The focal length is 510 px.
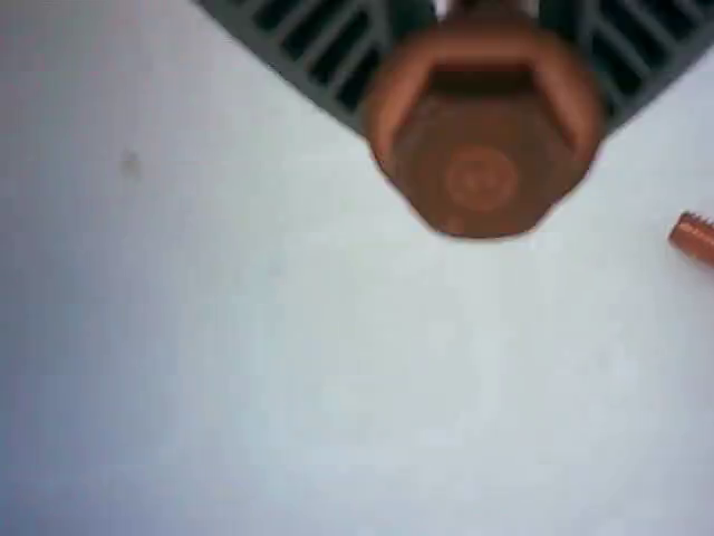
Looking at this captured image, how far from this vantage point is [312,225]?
9.45 inches

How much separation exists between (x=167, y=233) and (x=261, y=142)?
2.45 inches

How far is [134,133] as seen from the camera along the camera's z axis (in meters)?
0.23

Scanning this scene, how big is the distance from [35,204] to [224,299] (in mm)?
96

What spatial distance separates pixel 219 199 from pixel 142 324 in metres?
0.07

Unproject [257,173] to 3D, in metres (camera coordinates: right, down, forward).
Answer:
(-0.040, -0.040, 0.232)

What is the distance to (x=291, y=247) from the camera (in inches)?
9.56

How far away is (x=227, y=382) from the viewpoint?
260mm

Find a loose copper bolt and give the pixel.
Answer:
[694,236]

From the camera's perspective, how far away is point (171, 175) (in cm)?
23.1

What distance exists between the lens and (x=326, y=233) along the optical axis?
0.791 feet

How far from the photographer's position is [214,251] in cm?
24.3

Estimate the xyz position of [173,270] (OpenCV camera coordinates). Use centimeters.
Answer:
(-8.2, 0.4, 24.4)

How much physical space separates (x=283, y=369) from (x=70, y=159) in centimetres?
14.0

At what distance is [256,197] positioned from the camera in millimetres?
235
